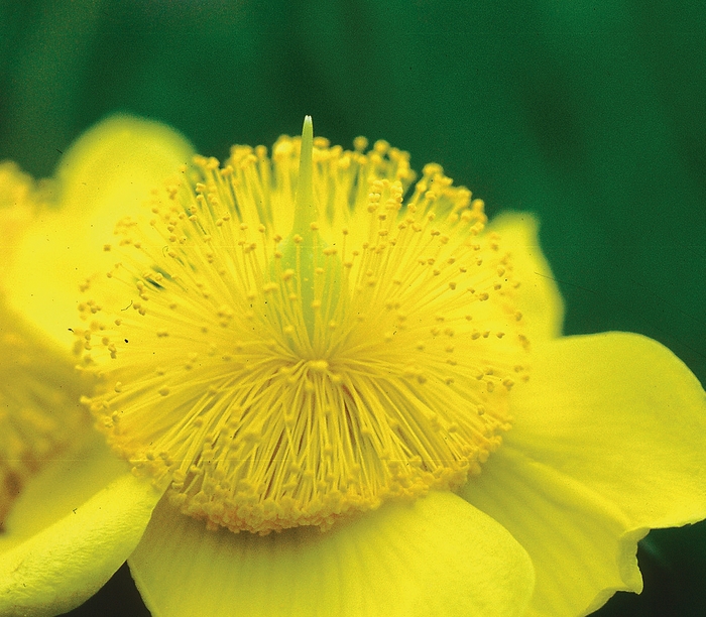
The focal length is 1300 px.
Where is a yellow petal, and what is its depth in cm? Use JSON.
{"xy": [88, 216], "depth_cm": 10.1}
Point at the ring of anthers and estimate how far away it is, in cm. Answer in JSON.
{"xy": [303, 335], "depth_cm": 8.1}
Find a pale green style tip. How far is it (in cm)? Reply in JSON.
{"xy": [306, 181], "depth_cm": 8.0}
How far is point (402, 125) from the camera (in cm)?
11.1
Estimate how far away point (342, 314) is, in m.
0.082
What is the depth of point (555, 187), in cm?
10.4
